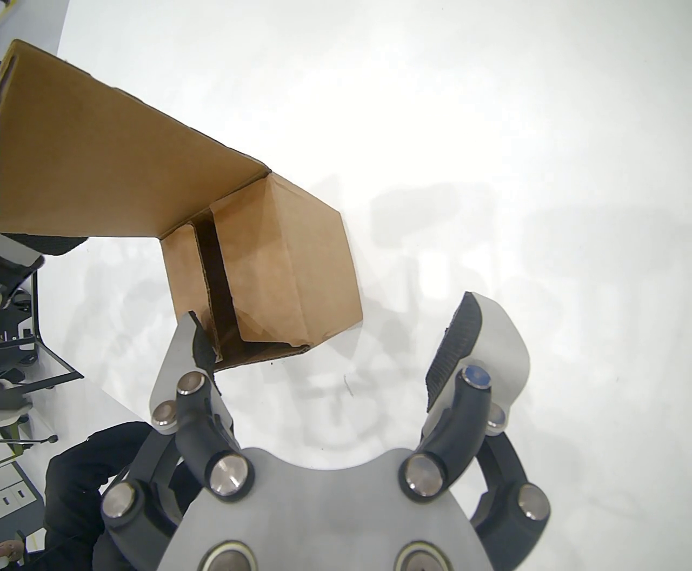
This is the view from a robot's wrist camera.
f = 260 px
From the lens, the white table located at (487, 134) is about 0.15 m away.
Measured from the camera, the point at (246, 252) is 0.12 m away.
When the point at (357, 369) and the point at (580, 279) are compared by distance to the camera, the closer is the point at (580, 279).
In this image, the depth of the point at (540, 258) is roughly 0.15 m.
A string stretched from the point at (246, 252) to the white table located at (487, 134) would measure 0.15 m.
